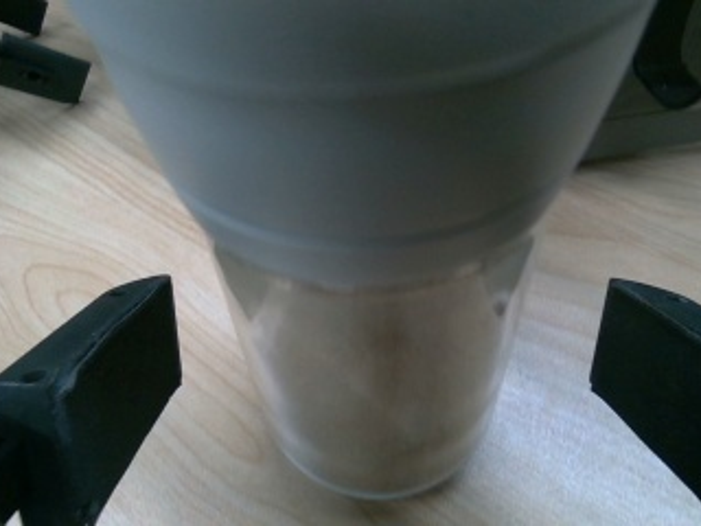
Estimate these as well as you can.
The distance separating the surface at (640, 119) and the surface at (610, 165) is roughly 0.8 in.
The distance separating the surface at (224, 389) and the surface at (141, 452) is roughly 1.1 in.
The distance separating the surface at (211, 360) and the surface at (250, 483) is roughly 1.5 in.
The camera is separated from the surface at (211, 360) by 5.6 in.
The camera sees the surface at (647, 220) at a depth of 6.5 in.
Of the surface at (610, 165) and the surface at (224, 389), the one with the larger depth is the surface at (610, 165).
